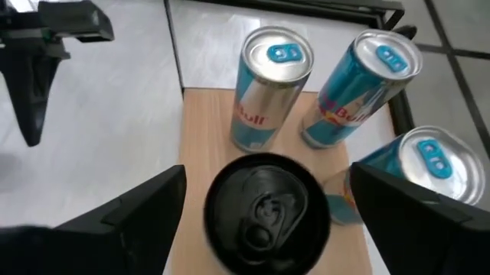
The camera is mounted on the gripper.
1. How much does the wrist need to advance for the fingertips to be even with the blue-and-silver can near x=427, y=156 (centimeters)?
Something like 4.1 centimeters.
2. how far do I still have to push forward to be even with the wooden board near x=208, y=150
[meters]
0.161 meters forward.
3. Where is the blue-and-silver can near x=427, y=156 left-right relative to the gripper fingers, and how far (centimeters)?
It comes to 10.2 centimeters right.
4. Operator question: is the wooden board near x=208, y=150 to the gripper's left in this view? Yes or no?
yes
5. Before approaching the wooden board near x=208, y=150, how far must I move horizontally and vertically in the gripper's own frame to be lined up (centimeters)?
It's 5.1 centimeters left and 5.5 centimeters down in the gripper's frame.
